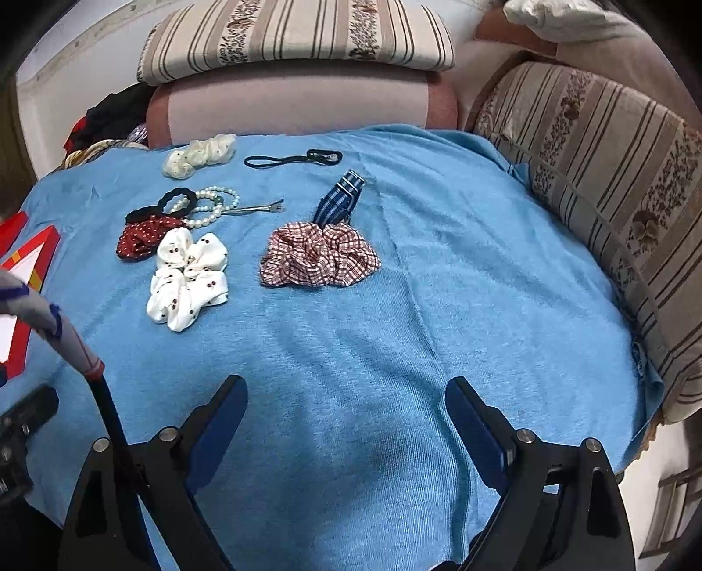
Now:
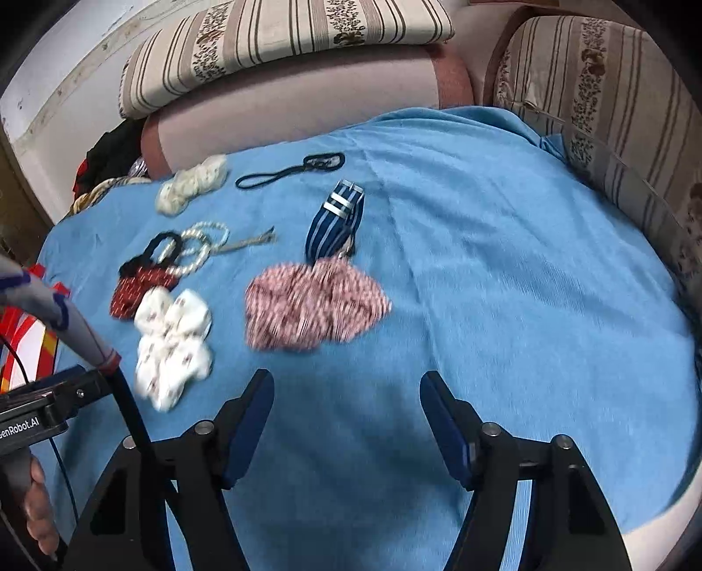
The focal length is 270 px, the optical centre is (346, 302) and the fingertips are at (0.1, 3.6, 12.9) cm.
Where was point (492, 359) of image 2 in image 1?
[454, 312]
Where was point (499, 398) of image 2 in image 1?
[461, 340]
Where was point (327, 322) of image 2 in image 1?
[334, 267]
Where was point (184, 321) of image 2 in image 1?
[205, 257]
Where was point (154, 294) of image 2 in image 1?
[179, 232]
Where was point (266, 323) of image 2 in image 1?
[284, 262]
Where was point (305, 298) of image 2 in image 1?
[320, 246]
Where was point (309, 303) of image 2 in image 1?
[323, 251]
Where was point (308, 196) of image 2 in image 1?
[310, 181]
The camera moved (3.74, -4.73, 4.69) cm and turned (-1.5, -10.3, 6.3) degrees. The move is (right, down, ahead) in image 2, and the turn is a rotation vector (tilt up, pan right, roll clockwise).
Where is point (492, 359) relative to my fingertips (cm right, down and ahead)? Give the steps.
Match in image 1: (454, 312)
Lens distortion: too large to triangulate
Depth by eye ~ 15.1 cm
Right of the camera ~ 9.3 cm
Down from the camera ~ 3.6 cm
From the fingertips = (right, down, depth) - fingertips = (9.3, 3.6, 15.1) - (0.1, 3.6, 12.9) = (9.2, 0.0, 2.2) cm
Is that point where the fingertips would close? no
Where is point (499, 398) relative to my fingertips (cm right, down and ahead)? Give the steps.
Match in image 1: (461, 340)
Lens distortion: too large to triangulate
Depth by eye ~ 13.5 cm
Right of the camera ~ 9.1 cm
Down from the camera ~ 5.7 cm
From the fingertips = (right, down, depth) - fingertips = (9.1, 5.7, 13.5) - (0.1, 3.6, 12.9) = (9.0, 2.1, 0.6) cm
Is that point where the fingertips would close? no
